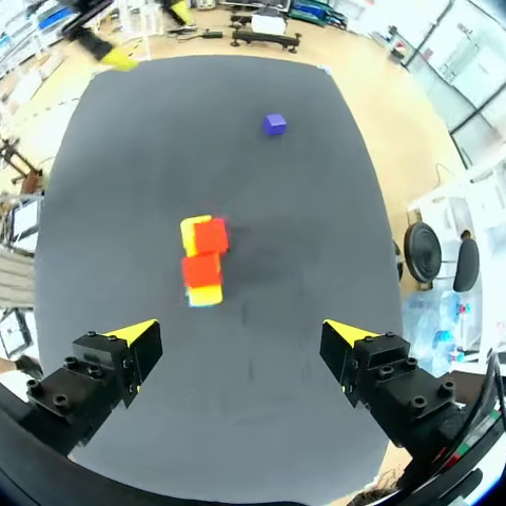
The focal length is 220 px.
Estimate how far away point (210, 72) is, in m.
0.403
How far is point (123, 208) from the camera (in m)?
0.312
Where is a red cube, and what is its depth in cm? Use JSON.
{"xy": [211, 232], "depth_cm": 20.5}
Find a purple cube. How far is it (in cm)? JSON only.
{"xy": [274, 123], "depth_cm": 35.3}
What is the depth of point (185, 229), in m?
0.235
